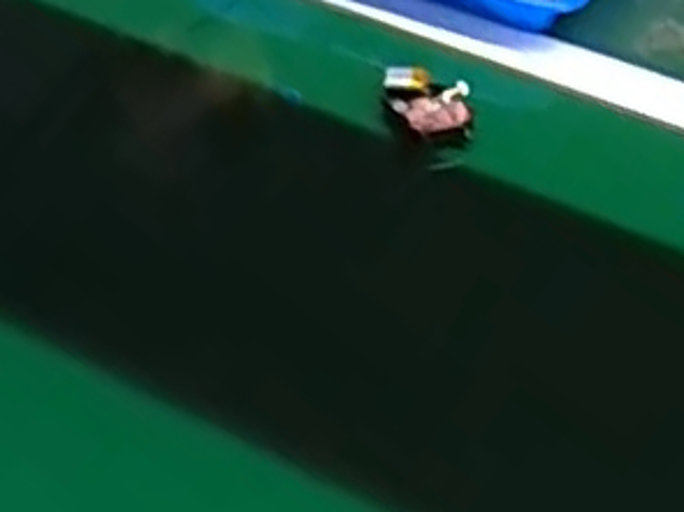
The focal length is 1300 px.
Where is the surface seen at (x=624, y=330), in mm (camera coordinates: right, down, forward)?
(189, 49, 868)

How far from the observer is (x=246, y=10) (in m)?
0.736

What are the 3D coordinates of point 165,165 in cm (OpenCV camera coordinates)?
(-18.0, -9.4, 134.7)

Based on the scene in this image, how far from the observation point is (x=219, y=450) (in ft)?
1.449

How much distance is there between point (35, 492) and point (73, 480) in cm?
1.3

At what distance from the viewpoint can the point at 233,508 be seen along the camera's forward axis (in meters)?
0.431

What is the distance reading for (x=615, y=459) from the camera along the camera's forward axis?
2.778 feet

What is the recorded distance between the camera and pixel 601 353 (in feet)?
2.866

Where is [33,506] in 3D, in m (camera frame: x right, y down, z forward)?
(-0.102, 0.083, 0.446)

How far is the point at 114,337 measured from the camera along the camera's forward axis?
135.4 cm

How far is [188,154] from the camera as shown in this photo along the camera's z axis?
1.345 m

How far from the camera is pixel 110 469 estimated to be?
445 mm

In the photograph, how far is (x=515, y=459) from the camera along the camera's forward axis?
0.884 meters
